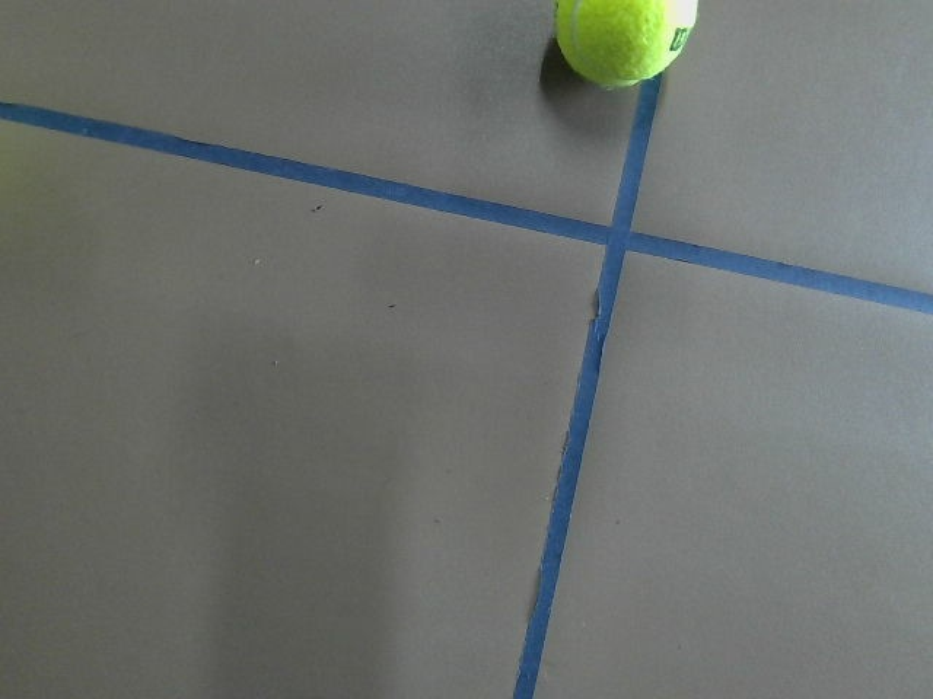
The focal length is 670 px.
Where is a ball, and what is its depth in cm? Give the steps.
Pixel: (617, 42)
Edge pixels: (559, 44), (684, 44)
Apparent size = 684 - 559 = 125 px
Real size: about 5.9 cm
Depth = focal length * real size / apparent size = 670 * 5.9 / 125 = 31.6 cm
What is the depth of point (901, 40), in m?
0.361
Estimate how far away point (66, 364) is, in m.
0.353
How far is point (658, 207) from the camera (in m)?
0.358
